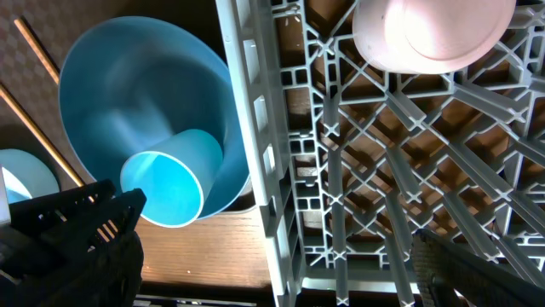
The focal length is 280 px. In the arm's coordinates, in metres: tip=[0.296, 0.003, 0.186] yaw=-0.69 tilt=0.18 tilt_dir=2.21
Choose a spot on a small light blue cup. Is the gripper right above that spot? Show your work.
Small light blue cup: at (173, 170)
Spot straight below the gripper: (305, 114)
Error right in the image ≈ -0.129 m
Error up in the image ≈ -0.054 m
Image right, in the arm's axes = (cos(yaw), sin(yaw)) = (cos(-0.69), sin(-0.69)) = (0.771, -0.637)
Image up, in the arm's axes = (-sin(yaw), cos(yaw)) = (0.637, 0.771)
Move = error right × image right + error up × image up = -0.129 × (0.771, -0.637) + (-0.054) × (0.637, 0.771) = (-0.134, 0.041) m
New position = tip + move = (0.296, 0.003) + (-0.134, 0.041) = (0.162, 0.044) m
Distance to move = √((-0.134)² + 0.041²) = 0.140 m
Lined up (within 0.02 m)? 0.140 ≥ 0.02, so no
